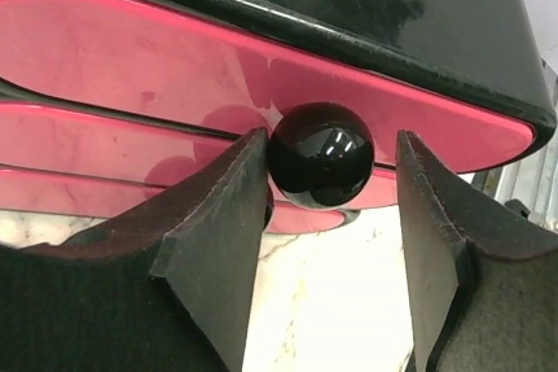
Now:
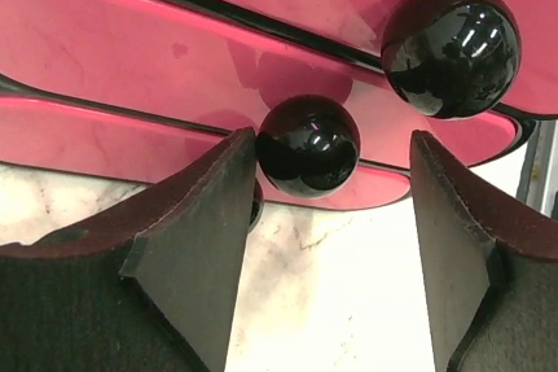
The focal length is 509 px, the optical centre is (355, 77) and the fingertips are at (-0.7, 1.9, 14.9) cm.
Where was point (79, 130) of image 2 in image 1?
[47, 184]
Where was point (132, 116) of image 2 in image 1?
[93, 179]
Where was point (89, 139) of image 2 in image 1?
[61, 191]
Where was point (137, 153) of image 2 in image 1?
[102, 199]
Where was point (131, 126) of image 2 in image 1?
[94, 184]
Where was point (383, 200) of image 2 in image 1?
[328, 225]
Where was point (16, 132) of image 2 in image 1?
out of view
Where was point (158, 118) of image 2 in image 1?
[115, 180]
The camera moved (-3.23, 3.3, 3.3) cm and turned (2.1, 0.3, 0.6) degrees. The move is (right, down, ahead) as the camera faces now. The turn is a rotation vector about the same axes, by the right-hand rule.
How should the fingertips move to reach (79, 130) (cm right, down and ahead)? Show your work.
Match in image 1: (47, 184)
Lens distortion: small
Without the rotation = (47, 184) rotated by (-2.1, -0.3, -0.6) degrees = (42, 207)
Parallax in y = 207 - 130 = 77 px
Pixels from centre = 207 - 77 = 130 px
Depth = (focal length * move down - pixels from centre * move ahead) / parallax = (509 * 3.3 - 130 * 3.3) / 77 = (1679.7 - 429) / 77 = 1250.7 / 77 = 16.2 cm
Right of the camera = (x - centre x) * depth / focal length = (79 - 355) * 16.2 / 509 = -8.8 cm
Down from the camera = (y - centre y) * depth / focal length = (130 - 77) * 16.2 / 509 = 1.7 cm
Offset = (right, down, depth) - fingertips = (-8.8, 1.7, 16.2) - (-0.7, 1.9, 14.9) = (-8.1, -0.2, 1.3) cm
Between the fingers? no
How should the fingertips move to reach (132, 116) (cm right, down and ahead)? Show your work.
Match in image 1: (93, 179)
Lens distortion: small
Without the rotation = (93, 179) rotated by (-2.1, -0.3, -0.6) degrees = (89, 202)
Parallax in y = 202 - 116 = 86 px
Pixels from centre = 202 - 77 = 125 px
Depth = (focal length * move down - pixels from centre * move ahead) / parallax = (509 * 3.3 - 125 * 3.3) / 86 = (1679.7 - 412.5) / 86 = 1267.2 / 86 = 14.7 cm
Right of the camera = (x - centre x) * depth / focal length = (132 - 355) * 14.7 / 509 = -6.4 cm
Down from the camera = (y - centre y) * depth / focal length = (116 - 77) * 14.7 / 509 = 1.1 cm
Offset = (right, down, depth) - fingertips = (-6.4, 1.1, 14.7) - (-0.7, 1.9, 14.9) = (-5.7, -0.8, -0.2) cm
Between the fingers? no
